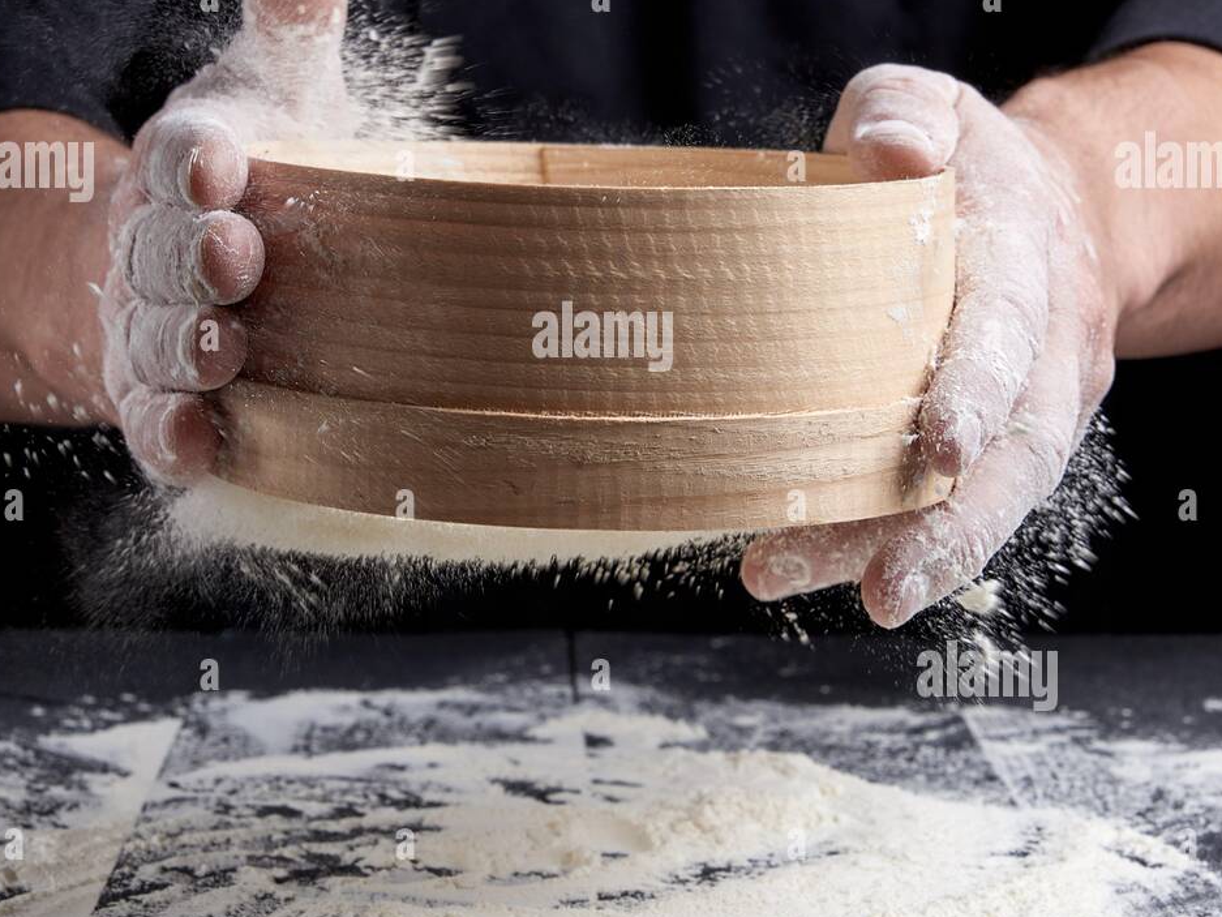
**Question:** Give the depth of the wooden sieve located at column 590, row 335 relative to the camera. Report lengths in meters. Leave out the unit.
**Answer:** 0.842

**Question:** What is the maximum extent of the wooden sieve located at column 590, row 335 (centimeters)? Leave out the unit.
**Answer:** 20.0

